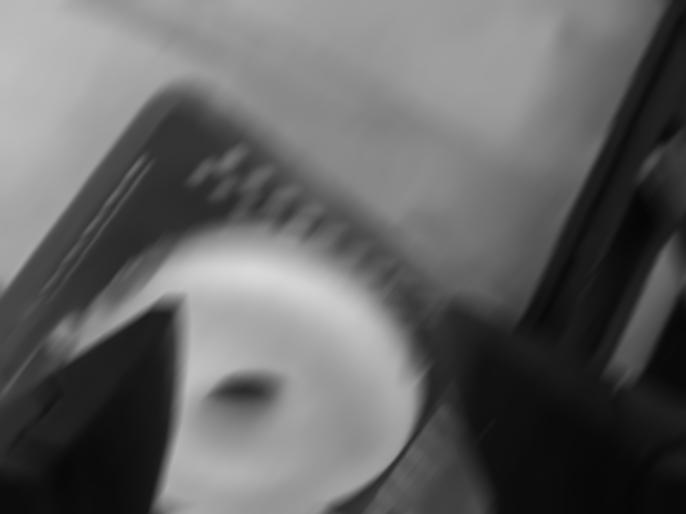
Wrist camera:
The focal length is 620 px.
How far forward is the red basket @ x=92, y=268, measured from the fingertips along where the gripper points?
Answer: 5.4 centimetres
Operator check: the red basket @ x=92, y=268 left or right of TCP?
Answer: Left
